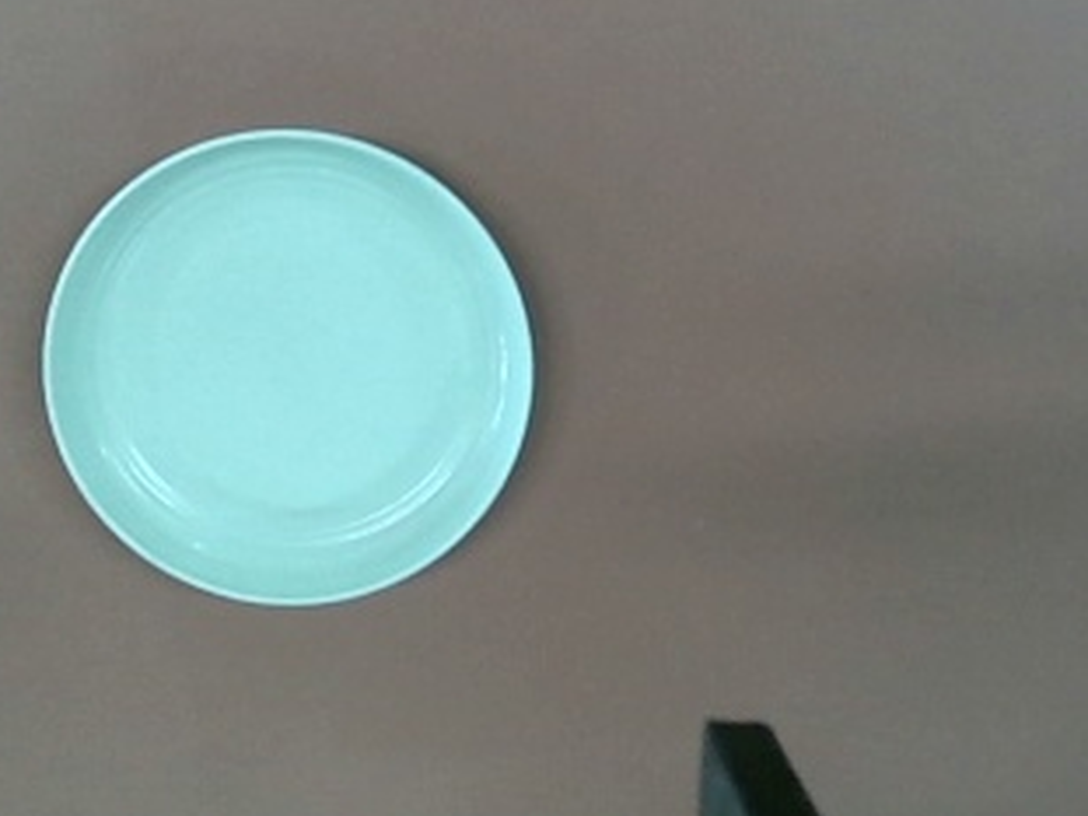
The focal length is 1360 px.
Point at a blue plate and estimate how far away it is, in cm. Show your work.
Pixel: (292, 355)
Edges: (43, 367), (530, 367)
Span in pixels = 530 - 43 = 487 px
Real span: about 19.7 cm
Depth = focal length * real span / span in pixels = 1360 * 19.7 / 487 = 55.0 cm
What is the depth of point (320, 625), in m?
0.59
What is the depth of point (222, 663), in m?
0.60
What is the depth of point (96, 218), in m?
0.54
